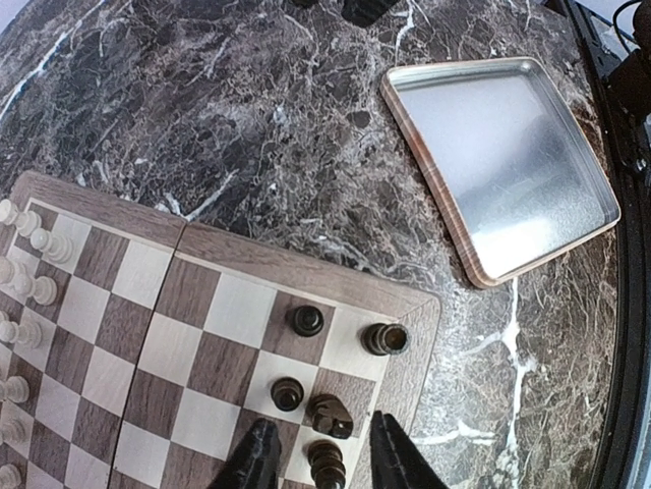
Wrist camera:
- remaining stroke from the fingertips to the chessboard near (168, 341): 6.4 cm.
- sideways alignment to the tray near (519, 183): Right 14.6 cm.
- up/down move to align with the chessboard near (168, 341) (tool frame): Down 2.2 cm.
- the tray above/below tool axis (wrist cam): Up 3.7 cm.
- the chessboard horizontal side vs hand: Left.
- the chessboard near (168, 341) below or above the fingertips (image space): Above.
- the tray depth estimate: 22.6 cm.
